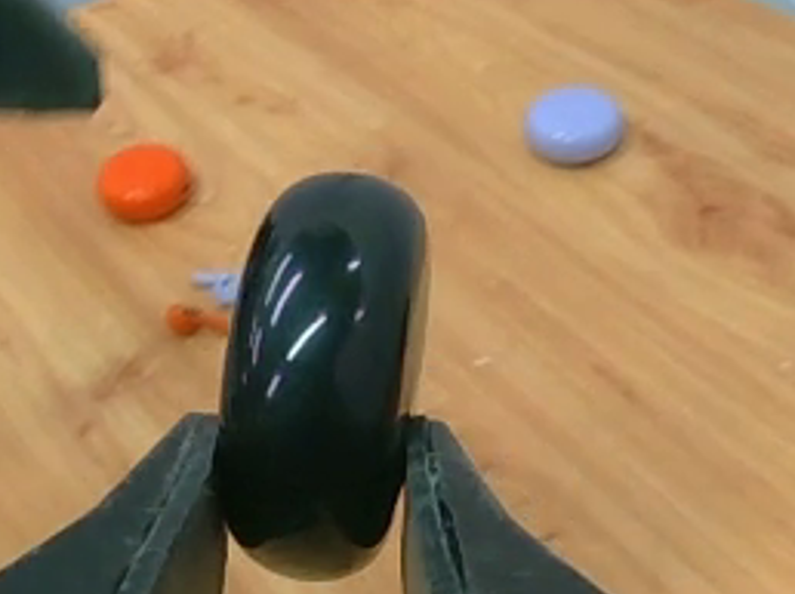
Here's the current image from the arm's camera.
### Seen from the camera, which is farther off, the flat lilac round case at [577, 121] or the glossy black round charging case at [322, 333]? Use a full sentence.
Of the flat lilac round case at [577, 121] and the glossy black round charging case at [322, 333], the camera is farther from the flat lilac round case.

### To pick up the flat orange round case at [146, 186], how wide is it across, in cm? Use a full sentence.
Edge to edge, the flat orange round case at [146, 186] spans 5.0 cm.

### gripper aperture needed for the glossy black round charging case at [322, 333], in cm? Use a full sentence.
Measured across, the glossy black round charging case at [322, 333] comes to 2.1 cm.

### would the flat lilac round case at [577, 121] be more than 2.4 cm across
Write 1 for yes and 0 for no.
1

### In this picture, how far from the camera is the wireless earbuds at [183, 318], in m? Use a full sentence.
The distance from the camera to the wireless earbuds at [183, 318] is 0.549 m.

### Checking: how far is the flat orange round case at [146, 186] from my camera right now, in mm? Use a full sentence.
From the lens, the flat orange round case at [146, 186] is about 608 mm away.

